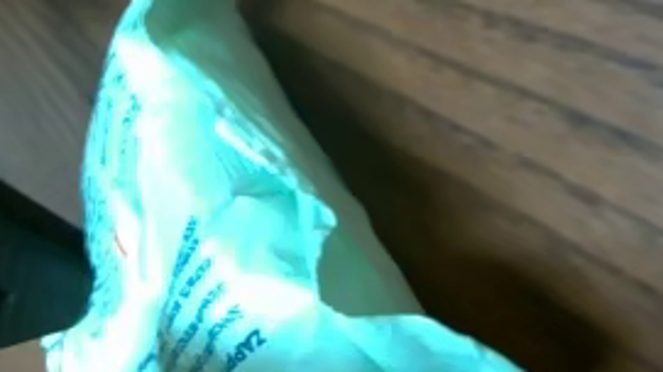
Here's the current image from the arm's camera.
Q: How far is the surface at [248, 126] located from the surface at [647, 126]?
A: ~4.3 cm
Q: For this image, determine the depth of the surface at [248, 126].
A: ~9.5 cm
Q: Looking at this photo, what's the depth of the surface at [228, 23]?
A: ~11.2 cm
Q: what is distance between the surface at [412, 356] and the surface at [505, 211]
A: ~2.2 cm
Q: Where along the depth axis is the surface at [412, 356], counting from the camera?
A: ~8.2 cm
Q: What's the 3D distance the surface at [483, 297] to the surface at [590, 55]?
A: ~3.2 cm
